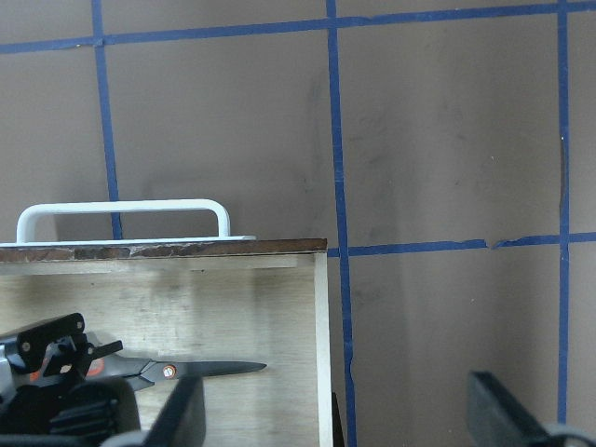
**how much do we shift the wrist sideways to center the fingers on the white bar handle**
Left by 22.8 centimeters

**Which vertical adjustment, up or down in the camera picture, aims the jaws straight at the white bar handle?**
Up

